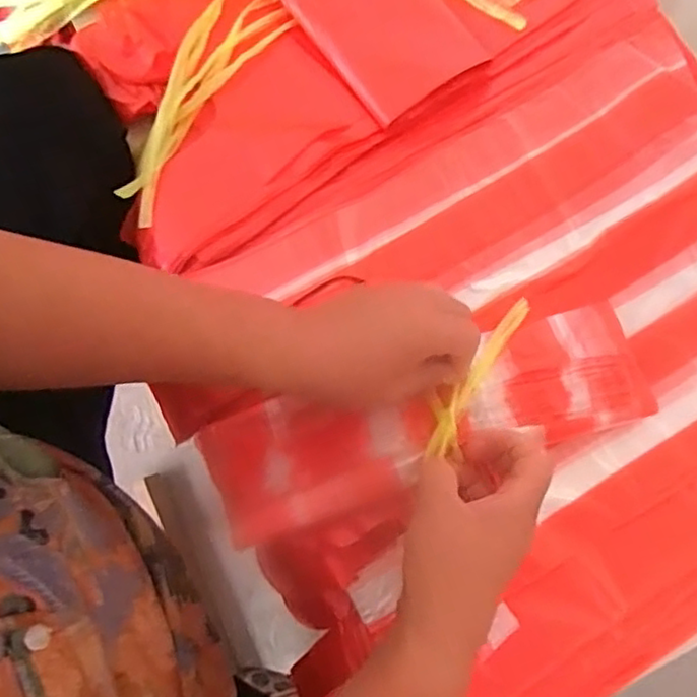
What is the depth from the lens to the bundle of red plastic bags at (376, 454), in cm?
46.4
